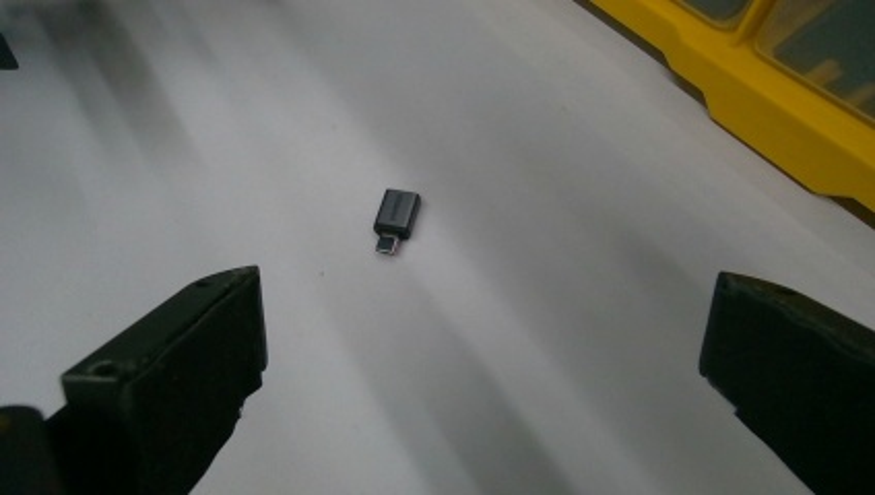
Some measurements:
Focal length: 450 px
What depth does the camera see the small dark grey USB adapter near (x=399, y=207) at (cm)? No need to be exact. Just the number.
18

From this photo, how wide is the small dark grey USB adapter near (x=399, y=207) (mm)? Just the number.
14

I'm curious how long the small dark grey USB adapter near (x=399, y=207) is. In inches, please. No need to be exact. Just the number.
1

